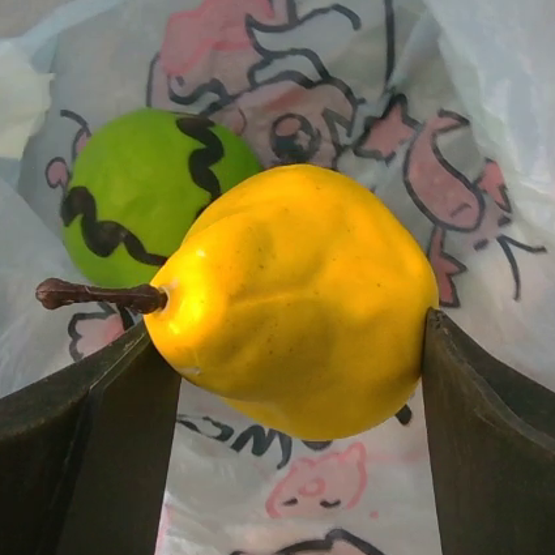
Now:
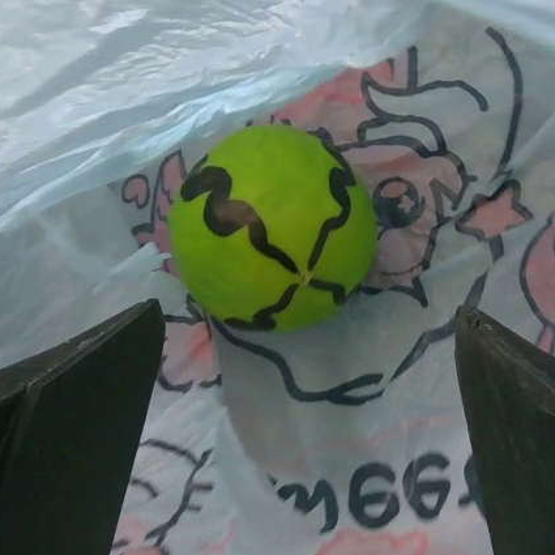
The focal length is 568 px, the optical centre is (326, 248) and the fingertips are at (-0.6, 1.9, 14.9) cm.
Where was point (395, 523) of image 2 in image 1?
[338, 440]
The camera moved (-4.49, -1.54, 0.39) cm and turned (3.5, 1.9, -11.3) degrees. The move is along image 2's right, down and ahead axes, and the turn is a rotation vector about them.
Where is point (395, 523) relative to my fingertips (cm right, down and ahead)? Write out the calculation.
In image 1: (338, 440)
Lens distortion: small
With the camera's turn undone = (338, 440) rotated by (-3.5, -1.9, 11.3) degrees = (277, 476)
Shift in x = 277 - 395 = -118 px
Pixels from centre = 277 - 326 = -49 px
Depth = (focal length * move right - pixels from centre * move ahead) / shift = (568 * (-4.49) - (-49) * 0.39) / (-118) = (-2550.32 - (-19.11)) / (-118) = -2531.21 / (-118) = 21.5 cm
Right of the camera = (x - centre x) * depth / focal length = (395 - 326) * 21.5 / 568 = 2.6 cm
Down from the camera = (y - centre y) * depth / focal length = (523 - 248) * 21.5 / 568 = 10.4 cm
From the fingertips = (right, down, depth) - fingertips = (2.6, 10.4, 21.5) - (-0.6, 1.9, 14.9) = (3.2, 8.5, 6.6) cm
Is that point where the fingertips would close? no
